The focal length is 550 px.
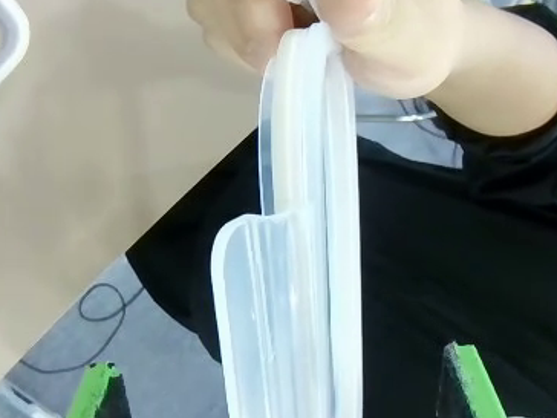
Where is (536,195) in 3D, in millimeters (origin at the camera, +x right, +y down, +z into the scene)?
(204, -13, 411)

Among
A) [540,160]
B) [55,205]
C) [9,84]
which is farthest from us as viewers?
[55,205]

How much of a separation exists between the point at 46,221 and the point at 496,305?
399 millimetres

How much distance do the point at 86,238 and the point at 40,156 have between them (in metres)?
0.092

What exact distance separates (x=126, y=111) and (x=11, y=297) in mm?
206

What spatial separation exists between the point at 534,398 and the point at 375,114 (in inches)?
59.85

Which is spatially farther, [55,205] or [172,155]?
[172,155]

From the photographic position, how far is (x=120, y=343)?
1555 mm

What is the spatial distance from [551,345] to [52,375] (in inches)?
55.53

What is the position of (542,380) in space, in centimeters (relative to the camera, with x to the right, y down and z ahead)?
(20.3, 12.9, 38.1)

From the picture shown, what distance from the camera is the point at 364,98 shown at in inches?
72.62

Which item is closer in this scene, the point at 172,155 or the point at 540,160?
the point at 540,160

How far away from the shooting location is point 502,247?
1.439 ft

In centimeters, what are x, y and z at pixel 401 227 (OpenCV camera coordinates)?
(11.3, 1.6, 50.2)

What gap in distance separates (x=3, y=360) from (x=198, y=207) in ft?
0.858

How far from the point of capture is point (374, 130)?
189.2cm

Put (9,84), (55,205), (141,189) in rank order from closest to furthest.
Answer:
(9,84)
(55,205)
(141,189)

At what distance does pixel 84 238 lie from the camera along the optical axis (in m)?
0.510

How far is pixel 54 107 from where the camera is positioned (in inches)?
18.15

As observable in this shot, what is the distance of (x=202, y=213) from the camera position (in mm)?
598

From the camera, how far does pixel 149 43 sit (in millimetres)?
499

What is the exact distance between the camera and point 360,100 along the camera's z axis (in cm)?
183.0

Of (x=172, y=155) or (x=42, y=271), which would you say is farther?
(x=172, y=155)
